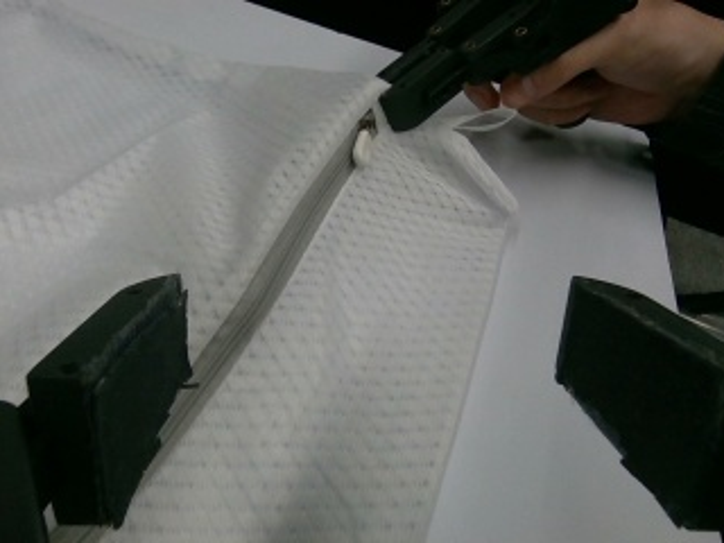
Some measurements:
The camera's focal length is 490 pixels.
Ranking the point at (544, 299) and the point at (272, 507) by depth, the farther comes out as the point at (544, 299).
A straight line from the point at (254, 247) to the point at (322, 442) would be 0.074 metres long.
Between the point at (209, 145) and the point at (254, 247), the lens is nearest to the point at (254, 247).
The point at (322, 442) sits 0.161 metres from the camera.
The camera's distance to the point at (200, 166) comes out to 0.234 metres.
